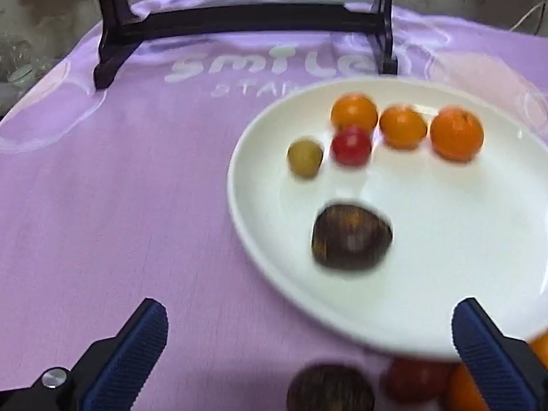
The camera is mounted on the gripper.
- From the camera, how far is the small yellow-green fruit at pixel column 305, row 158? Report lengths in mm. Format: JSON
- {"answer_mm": 251}
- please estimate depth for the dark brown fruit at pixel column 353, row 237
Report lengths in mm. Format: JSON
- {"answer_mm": 197}
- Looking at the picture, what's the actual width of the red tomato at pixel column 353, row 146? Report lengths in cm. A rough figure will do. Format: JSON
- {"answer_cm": 3}
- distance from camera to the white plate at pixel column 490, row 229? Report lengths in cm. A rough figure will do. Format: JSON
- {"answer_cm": 23}
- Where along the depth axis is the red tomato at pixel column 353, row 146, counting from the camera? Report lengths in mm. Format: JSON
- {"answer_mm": 258}
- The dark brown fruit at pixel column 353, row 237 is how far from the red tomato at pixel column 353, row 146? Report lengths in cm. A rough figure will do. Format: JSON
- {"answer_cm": 9}
